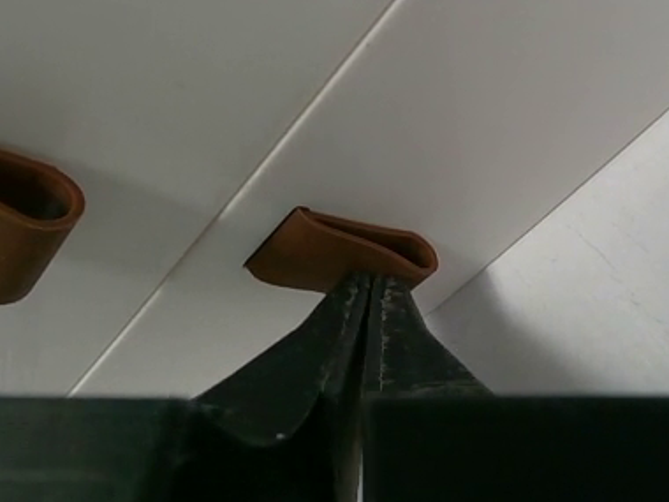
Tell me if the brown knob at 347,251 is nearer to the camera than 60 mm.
No
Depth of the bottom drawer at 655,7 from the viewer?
116 mm
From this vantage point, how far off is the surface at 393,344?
100 mm
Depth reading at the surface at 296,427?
68 mm
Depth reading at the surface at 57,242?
100 mm
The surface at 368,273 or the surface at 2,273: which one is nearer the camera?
The surface at 2,273
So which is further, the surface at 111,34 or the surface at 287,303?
The surface at 287,303
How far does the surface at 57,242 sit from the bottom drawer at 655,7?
106 mm
